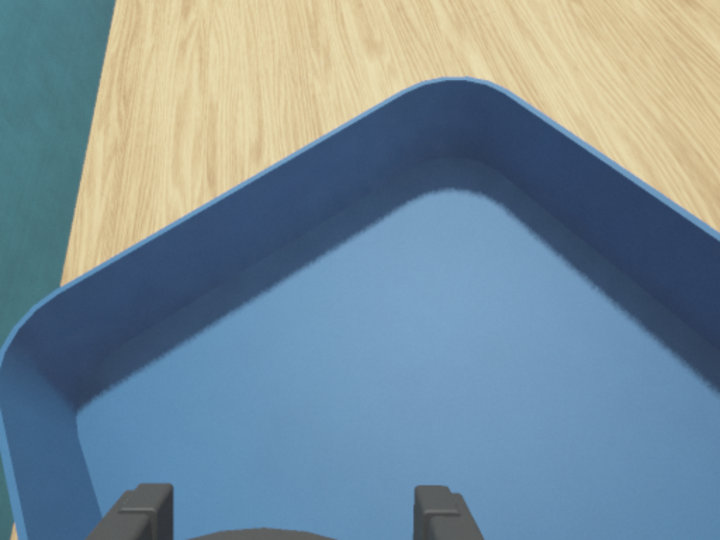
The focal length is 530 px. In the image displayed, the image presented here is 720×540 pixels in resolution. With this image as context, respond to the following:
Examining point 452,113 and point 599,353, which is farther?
point 452,113

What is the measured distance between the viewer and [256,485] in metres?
0.229

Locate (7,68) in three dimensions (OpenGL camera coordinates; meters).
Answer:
(-0.568, 0.326, -0.834)

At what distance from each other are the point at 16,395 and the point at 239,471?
0.100 m

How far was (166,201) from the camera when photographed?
1.101ft

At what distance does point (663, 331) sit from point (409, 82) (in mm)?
221

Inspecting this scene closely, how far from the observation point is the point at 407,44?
384 mm

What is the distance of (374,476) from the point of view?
0.734ft

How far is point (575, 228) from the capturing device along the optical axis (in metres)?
0.270

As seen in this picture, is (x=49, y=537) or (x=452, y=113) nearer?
(x=49, y=537)

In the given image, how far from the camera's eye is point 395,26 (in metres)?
0.399

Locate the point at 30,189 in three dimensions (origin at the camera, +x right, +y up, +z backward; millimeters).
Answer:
(-525, 129, -826)

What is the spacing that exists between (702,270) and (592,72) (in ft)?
0.582

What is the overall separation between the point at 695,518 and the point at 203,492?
0.635 feet

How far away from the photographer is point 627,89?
0.326 m

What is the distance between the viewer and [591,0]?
0.378 m

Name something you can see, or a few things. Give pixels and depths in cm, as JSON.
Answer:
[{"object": "bin", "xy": [426, 362], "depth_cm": 24.8}]
